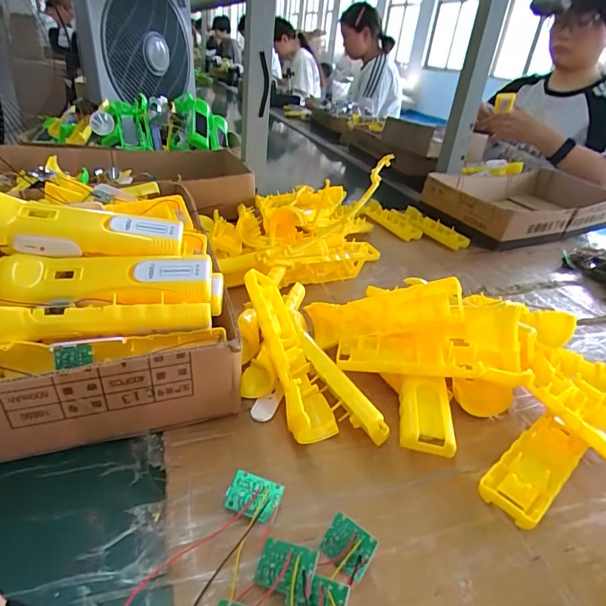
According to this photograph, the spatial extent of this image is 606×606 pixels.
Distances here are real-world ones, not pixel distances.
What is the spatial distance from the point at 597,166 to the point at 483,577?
115.9 cm

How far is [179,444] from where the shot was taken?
346 millimetres

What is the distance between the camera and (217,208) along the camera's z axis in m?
0.701

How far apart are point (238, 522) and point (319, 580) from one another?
67 mm

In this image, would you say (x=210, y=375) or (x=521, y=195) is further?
(x=521, y=195)

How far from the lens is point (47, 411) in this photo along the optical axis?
304mm

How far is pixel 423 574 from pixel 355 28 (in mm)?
2239

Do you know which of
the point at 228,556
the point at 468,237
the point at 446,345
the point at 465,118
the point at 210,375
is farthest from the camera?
the point at 465,118

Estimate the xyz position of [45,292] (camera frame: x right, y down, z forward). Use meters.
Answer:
(-0.196, -0.008, 0.332)

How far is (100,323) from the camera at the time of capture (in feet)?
1.058

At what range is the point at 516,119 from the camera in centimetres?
114.5

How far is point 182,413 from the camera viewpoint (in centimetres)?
35.1

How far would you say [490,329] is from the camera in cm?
37.7

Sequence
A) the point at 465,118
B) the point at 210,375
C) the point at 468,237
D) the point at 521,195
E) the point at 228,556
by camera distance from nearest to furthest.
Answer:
the point at 228,556 → the point at 210,375 → the point at 468,237 → the point at 465,118 → the point at 521,195

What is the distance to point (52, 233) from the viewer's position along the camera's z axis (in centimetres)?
34.5

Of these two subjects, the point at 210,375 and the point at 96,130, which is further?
the point at 96,130

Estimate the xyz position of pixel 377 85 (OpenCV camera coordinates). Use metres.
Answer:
(0.351, -1.029, 2.067)

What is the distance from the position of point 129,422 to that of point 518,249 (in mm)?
719

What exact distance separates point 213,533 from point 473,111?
914 mm

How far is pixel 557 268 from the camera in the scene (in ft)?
2.395

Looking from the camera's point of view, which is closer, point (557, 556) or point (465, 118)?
point (557, 556)

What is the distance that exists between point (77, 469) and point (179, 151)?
0.685 m

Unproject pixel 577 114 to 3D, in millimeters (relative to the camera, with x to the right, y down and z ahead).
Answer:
(731, -502, 1165)
